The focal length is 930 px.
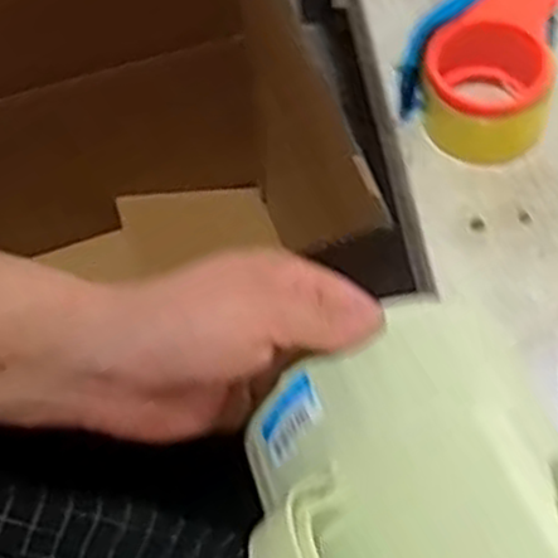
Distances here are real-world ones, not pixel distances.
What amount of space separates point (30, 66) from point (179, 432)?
0.761 meters

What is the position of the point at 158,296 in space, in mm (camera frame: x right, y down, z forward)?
(-46, 6, 359)

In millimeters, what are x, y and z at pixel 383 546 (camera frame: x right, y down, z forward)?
(38, 95, 338)

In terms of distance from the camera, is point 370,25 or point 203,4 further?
point 203,4

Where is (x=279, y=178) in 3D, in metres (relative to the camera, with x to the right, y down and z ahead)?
(0.000, -0.135, 1.231)

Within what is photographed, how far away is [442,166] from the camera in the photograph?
62.8 cm

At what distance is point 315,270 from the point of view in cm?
39.8

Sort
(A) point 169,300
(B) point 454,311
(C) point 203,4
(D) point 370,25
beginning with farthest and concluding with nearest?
1. (C) point 203,4
2. (D) point 370,25
3. (B) point 454,311
4. (A) point 169,300

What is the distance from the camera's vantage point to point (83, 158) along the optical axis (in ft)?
3.851

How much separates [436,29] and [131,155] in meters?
0.650

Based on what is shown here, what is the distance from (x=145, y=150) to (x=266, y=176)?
16.3 cm

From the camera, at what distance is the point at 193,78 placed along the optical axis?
1130 millimetres

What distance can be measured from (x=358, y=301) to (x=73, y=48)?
75.6 cm

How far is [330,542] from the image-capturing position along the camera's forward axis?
34.4 centimetres

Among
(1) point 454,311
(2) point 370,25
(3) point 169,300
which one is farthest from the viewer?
(2) point 370,25

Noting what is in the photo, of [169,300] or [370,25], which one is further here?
[370,25]

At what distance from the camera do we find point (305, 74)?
114.6 cm

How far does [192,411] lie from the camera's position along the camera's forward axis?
1.281ft

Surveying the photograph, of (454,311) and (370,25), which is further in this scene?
(370,25)

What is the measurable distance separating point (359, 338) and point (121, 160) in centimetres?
85.6

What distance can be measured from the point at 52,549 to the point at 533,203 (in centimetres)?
36.2

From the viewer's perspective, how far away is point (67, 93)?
1100mm

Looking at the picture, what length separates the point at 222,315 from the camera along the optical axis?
14.11 inches
